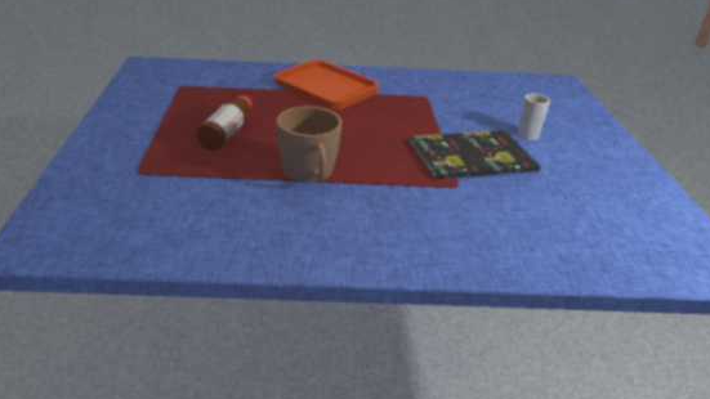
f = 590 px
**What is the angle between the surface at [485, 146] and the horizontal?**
0°.

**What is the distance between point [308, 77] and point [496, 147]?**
42.1 cm.

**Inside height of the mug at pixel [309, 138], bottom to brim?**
8.2 cm.

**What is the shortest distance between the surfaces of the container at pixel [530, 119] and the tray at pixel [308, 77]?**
27.9 cm.

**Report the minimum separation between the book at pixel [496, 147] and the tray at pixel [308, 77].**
15.9 cm.

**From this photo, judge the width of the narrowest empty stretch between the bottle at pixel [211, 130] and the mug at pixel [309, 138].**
9.8 cm.

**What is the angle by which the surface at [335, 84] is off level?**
0°.

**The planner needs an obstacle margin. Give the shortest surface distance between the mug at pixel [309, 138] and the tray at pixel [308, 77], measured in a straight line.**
17.4 cm.

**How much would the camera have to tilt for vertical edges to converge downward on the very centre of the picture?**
55°.

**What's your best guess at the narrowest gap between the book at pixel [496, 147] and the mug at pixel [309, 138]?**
14.7 cm.

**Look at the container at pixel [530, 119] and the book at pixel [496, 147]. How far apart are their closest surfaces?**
2.8 cm.

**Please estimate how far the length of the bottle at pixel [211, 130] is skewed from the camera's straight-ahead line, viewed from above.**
12°.

